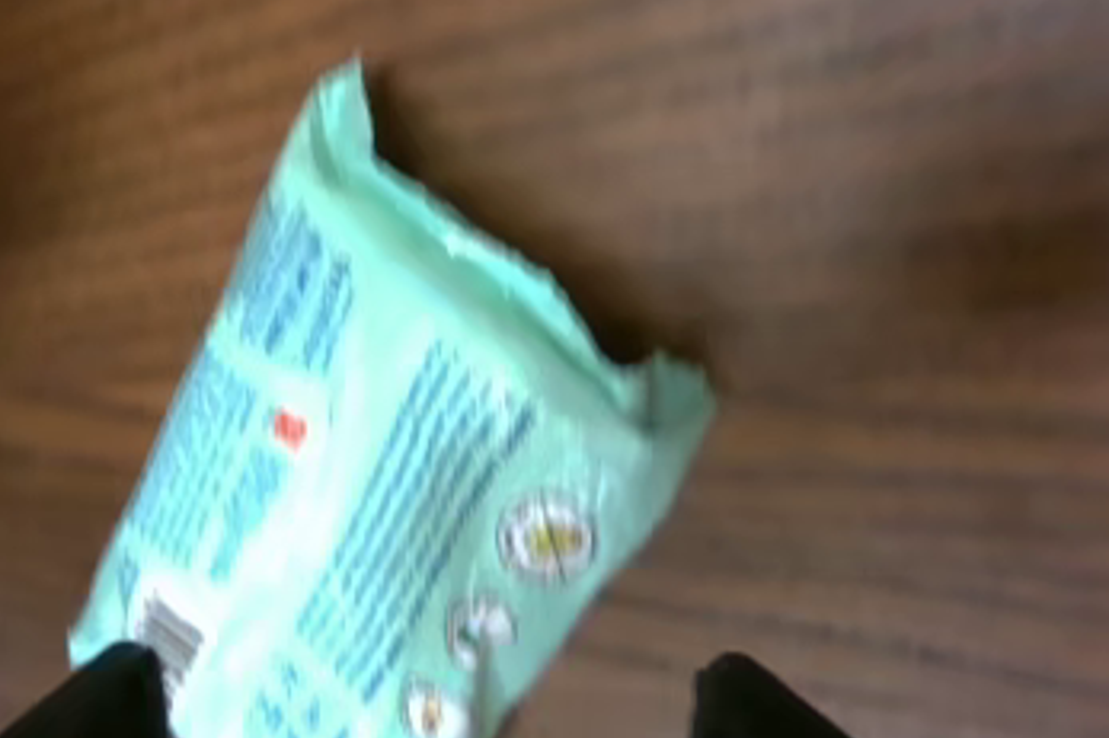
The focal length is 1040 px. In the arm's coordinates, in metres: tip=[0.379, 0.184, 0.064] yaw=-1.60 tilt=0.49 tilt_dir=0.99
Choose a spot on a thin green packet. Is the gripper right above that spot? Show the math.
Thin green packet: pixel (417, 471)
Where the gripper would land: (574, 541)
Offset right in the image ≈ -0.023 m
Offset up in the image ≈ 0.006 m
Image right, in the arm's axes = (cos(yaw), sin(yaw)) = (cos(-1.60), sin(-1.60)) = (-0.029, -1.000)
Image up, in the arm's axes = (-sin(yaw), cos(yaw)) = (1.000, -0.029)
Move = offset right × image right + offset up × image up = -0.023 × (-0.029, -1.000) + 0.006 × (1.000, -0.029) = (0.007, 0.023) m
New position = tip + move = (0.379, 0.184) + (0.007, 0.023) = (0.386, 0.207) m
Distance to move = √(0.007² + 0.023²) = 0.024 m
Lined up (within 0.02 m)? 0.024 ≥ 0.02, so no
